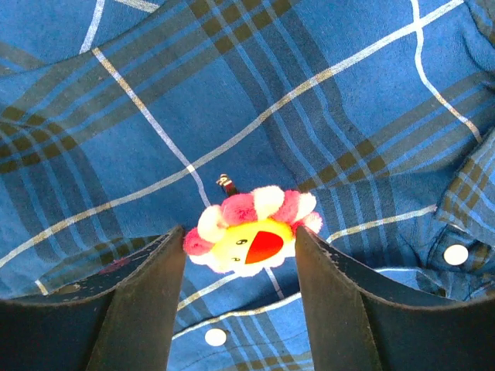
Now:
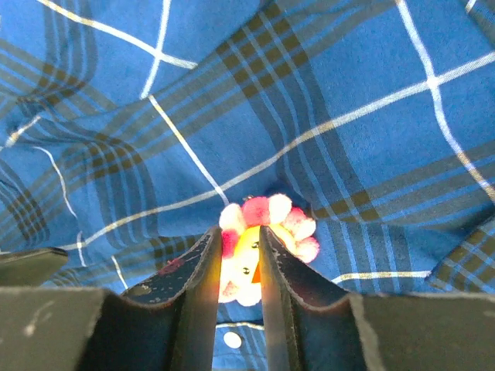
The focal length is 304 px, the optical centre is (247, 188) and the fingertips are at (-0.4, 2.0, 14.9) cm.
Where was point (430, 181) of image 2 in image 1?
[421, 122]
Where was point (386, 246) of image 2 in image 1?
[375, 196]
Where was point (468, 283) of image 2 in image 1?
[460, 211]
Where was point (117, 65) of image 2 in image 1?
[33, 4]
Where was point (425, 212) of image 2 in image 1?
[424, 152]
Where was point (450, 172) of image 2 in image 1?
[435, 112]
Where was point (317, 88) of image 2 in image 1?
[306, 36]
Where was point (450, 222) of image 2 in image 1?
[444, 158]
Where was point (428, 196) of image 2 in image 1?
[424, 136]
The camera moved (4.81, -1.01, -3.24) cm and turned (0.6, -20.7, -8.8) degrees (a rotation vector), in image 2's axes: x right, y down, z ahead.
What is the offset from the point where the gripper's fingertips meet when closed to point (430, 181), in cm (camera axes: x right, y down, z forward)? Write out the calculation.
Match in image 1: (421, 122)
Lens distortion: small
With the camera's turn undone = (421, 122) rotated by (-0.6, 20.7, 8.8) degrees = (627, 150)
Parallax in x = 627 − 430 = 197 px
Pixels from centre = 627 − 247 = 380 px
Depth = (focal length × move right − pixels from centre × move ahead) ÷ parallax = (304 × 4.81 − 380 × (-3.24)) ÷ 197 = (1462.24 − (-1231.2)) ÷ 197 = 2693.44 ÷ 197 = 13.7 cm
Right of the camera = (x − centre x) × depth ÷ focal length = (430 − 247) × 13.7 ÷ 304 = 8.2 cm
Down from the camera = (y − centre y) × depth ÷ focal length = (181 − 188) × 13.7 ÷ 304 = -0.3 cm
From the fingertips = (right, down, depth) − fingertips = (8.2, -0.3, 13.7) − (-0.4, 2.0, 14.9) = (8.6, -2.3, -1.2) cm
Is that point where the fingertips would close? no
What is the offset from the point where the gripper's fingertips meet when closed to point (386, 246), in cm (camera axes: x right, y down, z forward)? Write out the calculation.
Match in image 1: (375, 196)
Lens distortion: small
With the camera's turn undone = (375, 196) rotated by (-0.6, 20.7, 8.8) degrees = (531, 237)
Parallax in x = 531 − 386 = 145 px
Pixels from centre = 531 − 247 = 284 px
Depth = (focal length × move right − pixels from centre × move ahead) ÷ parallax = (304 × 4.81 − 284 × (-3.24)) ÷ 145 = (1462.24 − (-920.16)) ÷ 145 = 2382.4 ÷ 145 = 16.4 cm
Right of the camera = (x − centre x) × depth ÷ focal length = (386 − 247) × 16.4 ÷ 304 = 7.5 cm
Down from the camera = (y − centre y) × depth ÷ focal length = (246 − 188) × 16.4 ÷ 304 = 3.1 cm
From the fingertips = (right, down, depth) − fingertips = (7.5, 3.1, 16.4) − (-0.4, 2.0, 14.9) = (7.9, 1.1, 1.5) cm
Is that point where the fingertips would close? no
